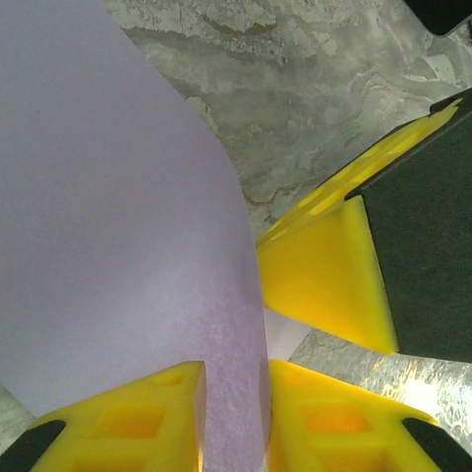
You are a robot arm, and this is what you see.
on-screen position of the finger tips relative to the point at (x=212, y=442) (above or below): Above
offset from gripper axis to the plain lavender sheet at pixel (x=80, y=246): Left by 0.049 m, up by 0.016 m
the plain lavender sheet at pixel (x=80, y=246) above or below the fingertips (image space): Above
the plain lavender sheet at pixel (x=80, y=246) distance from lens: 0.124 m
